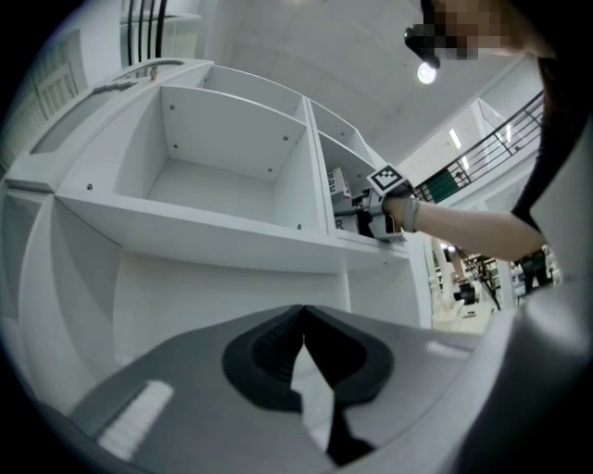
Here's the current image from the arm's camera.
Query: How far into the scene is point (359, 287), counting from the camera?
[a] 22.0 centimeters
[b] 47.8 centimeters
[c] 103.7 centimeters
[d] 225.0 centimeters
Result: [b]
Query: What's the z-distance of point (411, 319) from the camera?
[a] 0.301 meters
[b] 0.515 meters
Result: [a]
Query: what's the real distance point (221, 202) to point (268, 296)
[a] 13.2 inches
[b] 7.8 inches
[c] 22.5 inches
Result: [a]
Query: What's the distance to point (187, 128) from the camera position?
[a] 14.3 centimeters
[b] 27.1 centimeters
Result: [b]
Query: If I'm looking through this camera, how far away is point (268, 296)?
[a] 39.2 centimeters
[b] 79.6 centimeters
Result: [a]
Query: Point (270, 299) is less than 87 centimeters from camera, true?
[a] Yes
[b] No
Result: [a]
